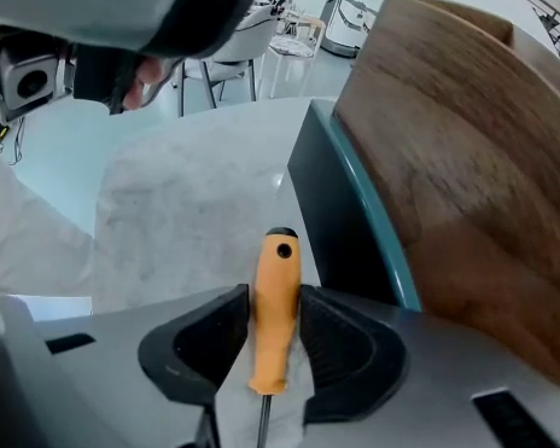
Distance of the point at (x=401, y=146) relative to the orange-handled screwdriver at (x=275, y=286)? About 3.7 inches.
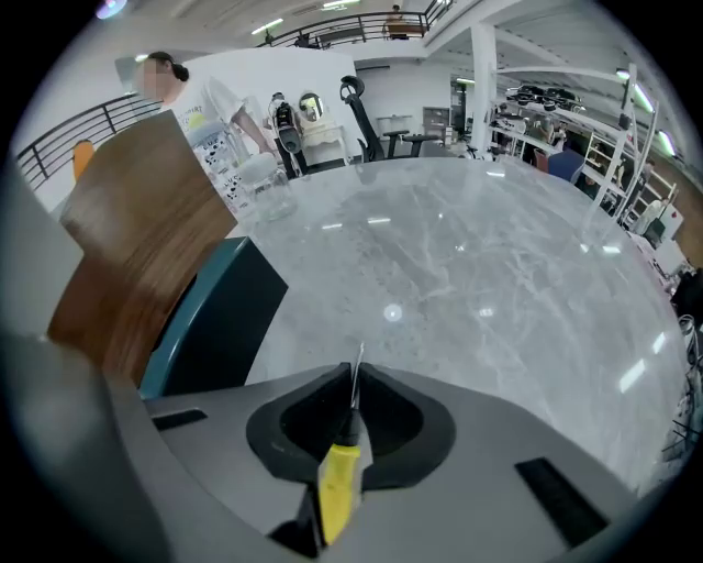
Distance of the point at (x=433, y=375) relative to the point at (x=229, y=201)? About 17.3 inches.
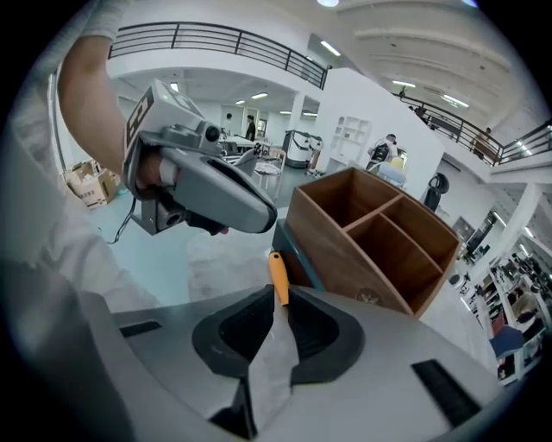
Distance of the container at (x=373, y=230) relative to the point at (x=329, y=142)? About 170.2 inches.
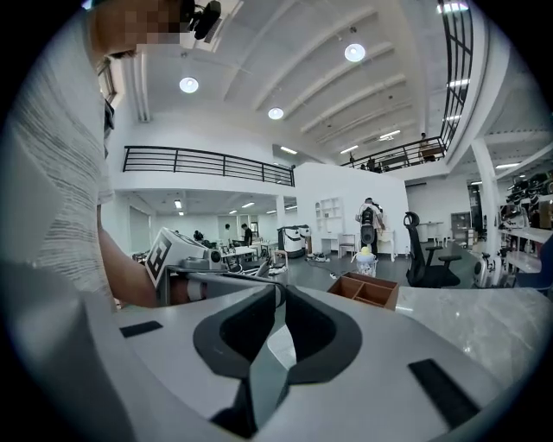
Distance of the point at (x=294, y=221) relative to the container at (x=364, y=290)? About 206.3 inches.
